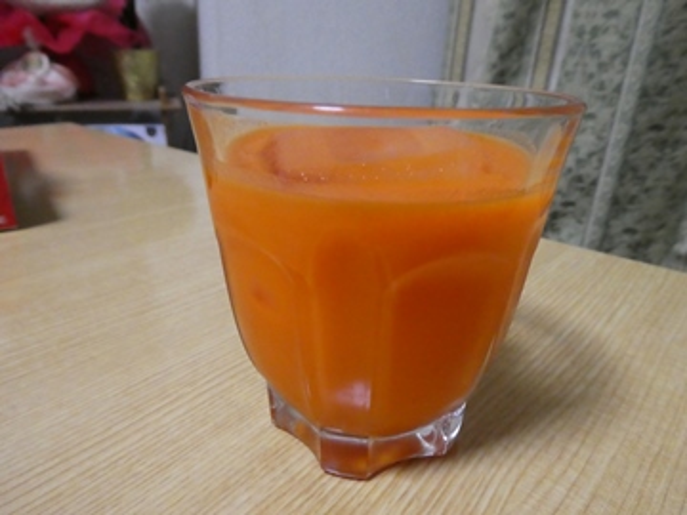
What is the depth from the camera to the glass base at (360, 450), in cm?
14.6
